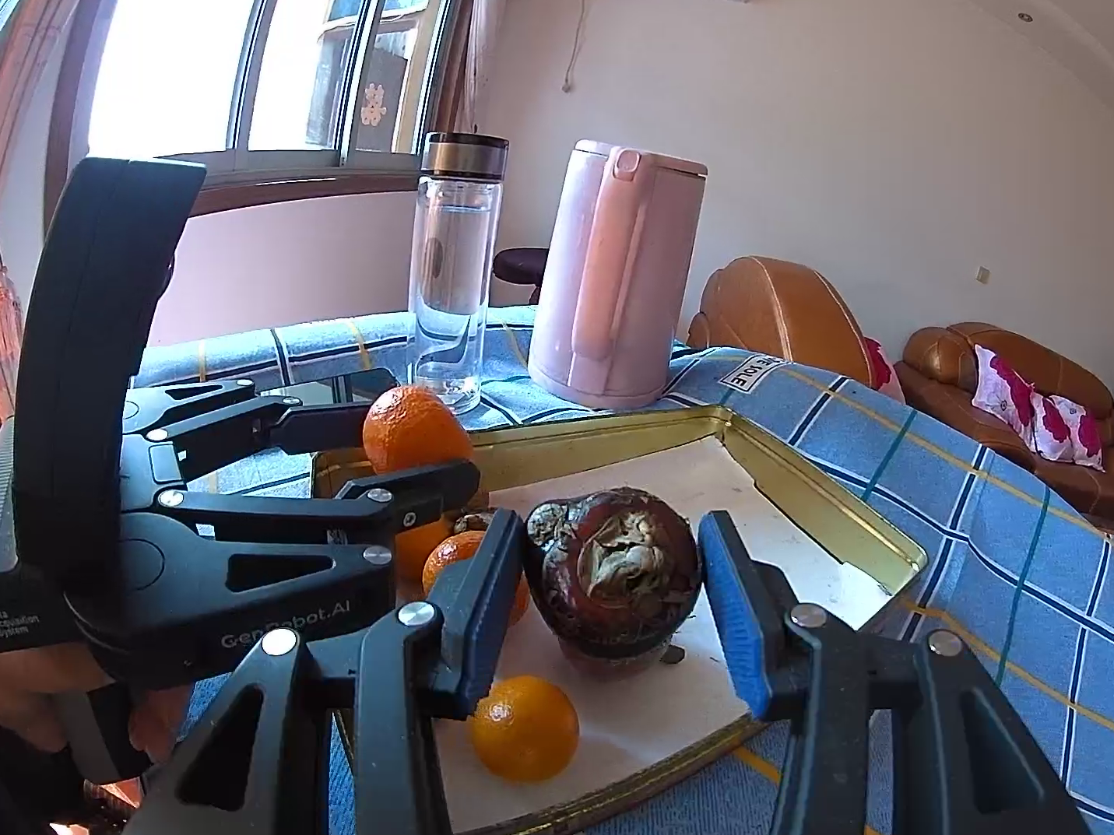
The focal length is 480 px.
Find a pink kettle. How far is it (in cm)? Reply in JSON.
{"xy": [626, 222], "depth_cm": 30.9}
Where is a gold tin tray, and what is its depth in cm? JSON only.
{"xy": [522, 454], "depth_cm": 28.0}
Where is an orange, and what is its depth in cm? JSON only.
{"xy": [526, 732], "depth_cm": 12.2}
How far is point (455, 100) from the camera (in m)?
1.815
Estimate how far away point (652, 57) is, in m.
1.968
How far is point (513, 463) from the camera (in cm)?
28.0
